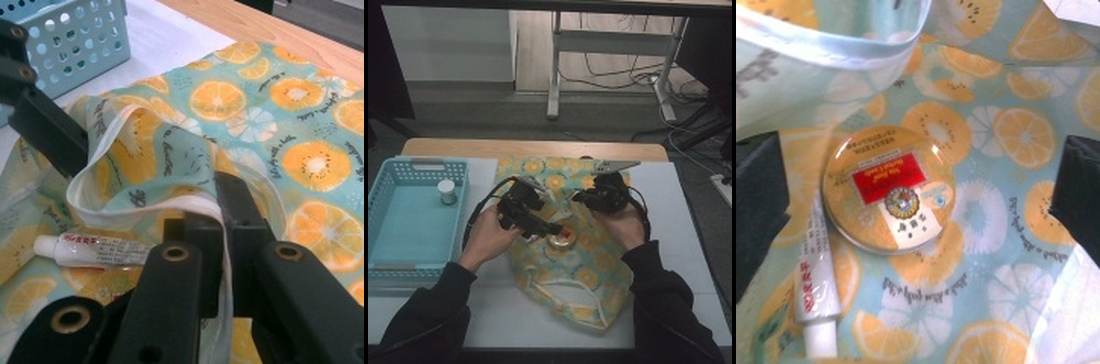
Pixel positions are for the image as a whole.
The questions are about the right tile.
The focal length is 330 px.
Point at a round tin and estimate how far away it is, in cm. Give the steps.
Pixel: (889, 187)
Edge pixels: (828, 169), (950, 210)
Span in the image = √((950 - 828)² + (210 - 169)²) = 129 px
Real span ≈ 6.7 cm
Depth = focal length × real span / span in the image = 330 × 6.7 / 129 = 17.1 cm
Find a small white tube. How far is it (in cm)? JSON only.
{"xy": [817, 291], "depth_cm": 14.8}
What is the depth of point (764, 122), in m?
0.088
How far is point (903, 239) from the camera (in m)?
0.163
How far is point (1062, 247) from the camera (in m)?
0.204
